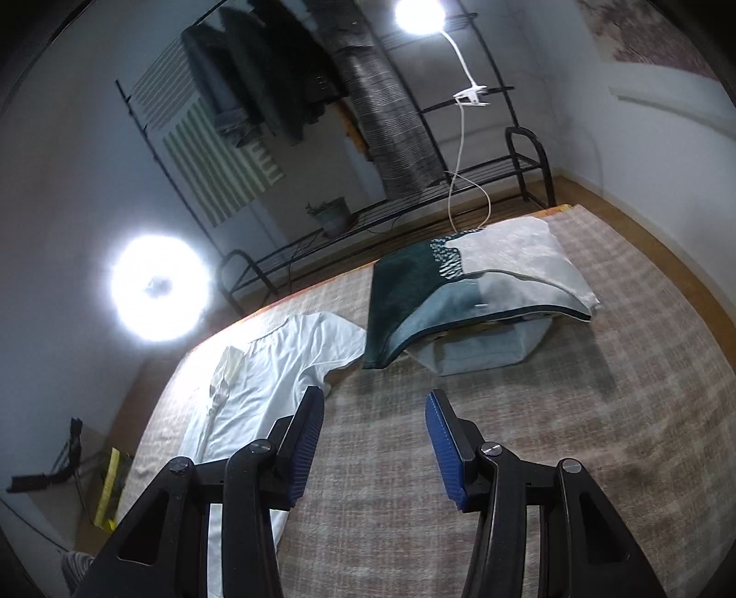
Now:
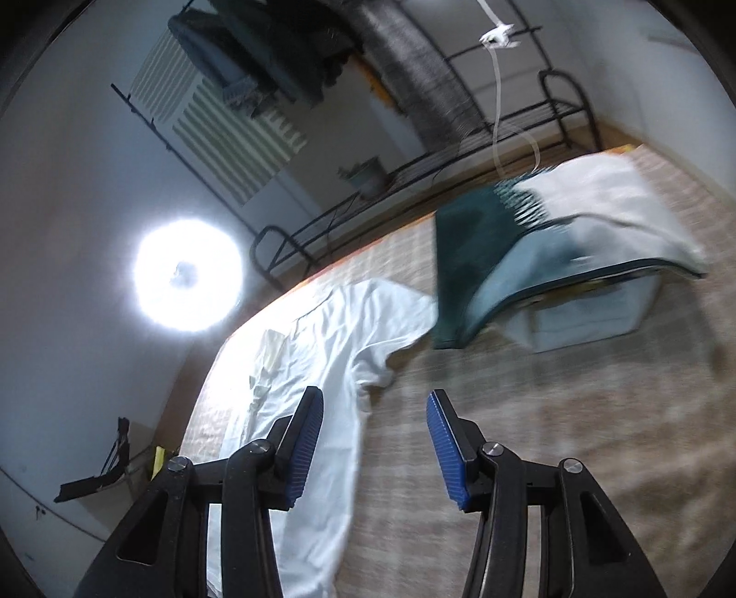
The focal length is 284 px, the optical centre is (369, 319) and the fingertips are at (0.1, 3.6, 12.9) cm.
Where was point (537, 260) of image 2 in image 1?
[446, 305]
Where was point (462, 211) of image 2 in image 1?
[399, 262]
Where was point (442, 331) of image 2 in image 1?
[368, 355]
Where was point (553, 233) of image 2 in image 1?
[464, 284]
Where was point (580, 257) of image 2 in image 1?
[481, 304]
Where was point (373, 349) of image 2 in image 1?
[316, 367]
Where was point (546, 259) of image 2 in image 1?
[454, 305]
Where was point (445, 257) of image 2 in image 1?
[377, 299]
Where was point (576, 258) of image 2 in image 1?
[478, 304]
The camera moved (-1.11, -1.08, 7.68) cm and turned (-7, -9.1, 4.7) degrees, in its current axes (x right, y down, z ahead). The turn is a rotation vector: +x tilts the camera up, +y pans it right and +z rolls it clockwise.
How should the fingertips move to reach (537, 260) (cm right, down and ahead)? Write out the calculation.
In image 1: (446, 305)
Lens distortion: too large to triangulate
Depth by eye ≈ 19.5 cm
Right of the camera ≈ 13.4 cm
Down from the camera ≈ -4.7 cm
From the fingertips = (right, down, depth) - fingertips = (13.4, -4.7, 19.5) - (0.1, 3.6, 12.9) = (13.3, -8.3, 6.6) cm
If I closed now, would that point be between the fingertips? no
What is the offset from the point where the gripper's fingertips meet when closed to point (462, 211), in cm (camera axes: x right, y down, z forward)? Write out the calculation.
In image 1: (399, 262)
Lens distortion: too large to triangulate
Depth by eye ≈ 28.5 cm
Right of the camera ≈ 10.3 cm
Down from the camera ≈ -12.0 cm
From the fingertips = (right, down, depth) - fingertips = (10.3, -12.0, 28.5) - (0.1, 3.6, 12.9) = (10.2, -15.6, 15.6) cm
If I closed now, would that point be between the fingertips? no
